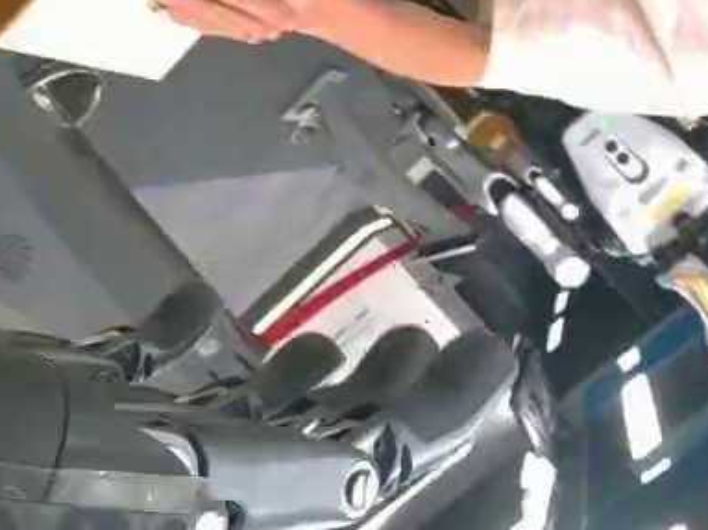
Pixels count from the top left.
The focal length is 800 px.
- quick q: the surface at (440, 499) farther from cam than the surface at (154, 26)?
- yep
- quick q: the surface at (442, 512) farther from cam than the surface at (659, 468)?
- yep
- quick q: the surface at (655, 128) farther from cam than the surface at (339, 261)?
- nope
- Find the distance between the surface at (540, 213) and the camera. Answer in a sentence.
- Along the camera's viewing axis, the surface at (540, 213) is 6.5 feet out.
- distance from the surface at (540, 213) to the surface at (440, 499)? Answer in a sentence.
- The vector from the surface at (540, 213) to the surface at (440, 499) has a length of 11.4 feet.
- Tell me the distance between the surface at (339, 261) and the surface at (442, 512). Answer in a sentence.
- The distance of the surface at (339, 261) from the surface at (442, 512) is about 5.6 feet.
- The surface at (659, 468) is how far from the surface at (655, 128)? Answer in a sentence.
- A straight line from the surface at (655, 128) to the surface at (659, 468) would be 7.0 feet long.
